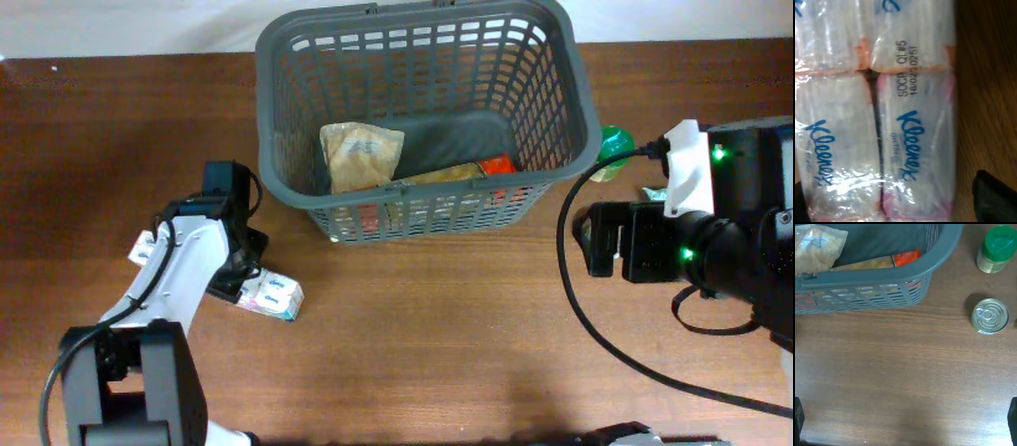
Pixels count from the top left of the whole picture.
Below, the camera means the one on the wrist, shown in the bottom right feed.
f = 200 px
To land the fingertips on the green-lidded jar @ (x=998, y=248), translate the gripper 17.8 centimetres right, 6.3 centimetres up and 35.5 centimetres forward.
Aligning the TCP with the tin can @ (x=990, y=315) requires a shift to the right.
